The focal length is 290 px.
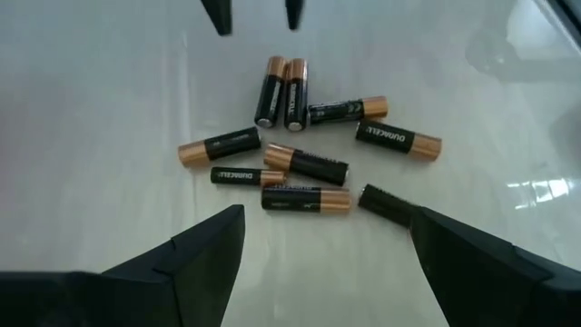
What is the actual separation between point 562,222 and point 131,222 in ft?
0.80

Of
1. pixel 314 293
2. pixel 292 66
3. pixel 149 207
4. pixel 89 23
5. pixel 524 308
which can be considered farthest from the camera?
pixel 89 23

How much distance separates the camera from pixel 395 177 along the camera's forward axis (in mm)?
176

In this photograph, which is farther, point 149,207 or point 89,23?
point 89,23

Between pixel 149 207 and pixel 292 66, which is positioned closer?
pixel 149 207

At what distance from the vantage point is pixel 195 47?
221 mm

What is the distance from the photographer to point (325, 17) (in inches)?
8.98

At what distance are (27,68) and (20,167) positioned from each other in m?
0.09

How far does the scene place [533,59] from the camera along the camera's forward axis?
206 millimetres

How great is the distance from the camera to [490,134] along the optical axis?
0.605 feet

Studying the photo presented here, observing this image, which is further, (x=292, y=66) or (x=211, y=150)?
(x=292, y=66)

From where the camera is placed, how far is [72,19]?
238 mm

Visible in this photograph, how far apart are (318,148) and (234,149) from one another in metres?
0.05

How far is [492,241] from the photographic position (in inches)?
2.88

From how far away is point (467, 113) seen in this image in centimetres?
19.1

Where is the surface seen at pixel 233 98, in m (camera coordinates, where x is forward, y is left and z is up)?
(0.202, 0.041, 0.047)

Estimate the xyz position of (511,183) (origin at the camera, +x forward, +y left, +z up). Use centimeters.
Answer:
(17.2, -12.9, -1.0)

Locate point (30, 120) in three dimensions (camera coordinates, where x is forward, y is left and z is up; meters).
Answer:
(0.201, 0.182, 0.032)

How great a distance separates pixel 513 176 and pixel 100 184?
0.823 feet

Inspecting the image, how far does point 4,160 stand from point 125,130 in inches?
3.10

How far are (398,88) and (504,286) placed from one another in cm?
16.1

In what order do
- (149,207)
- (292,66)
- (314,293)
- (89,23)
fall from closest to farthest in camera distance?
1. (314,293)
2. (149,207)
3. (292,66)
4. (89,23)

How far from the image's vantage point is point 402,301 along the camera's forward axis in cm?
15.0
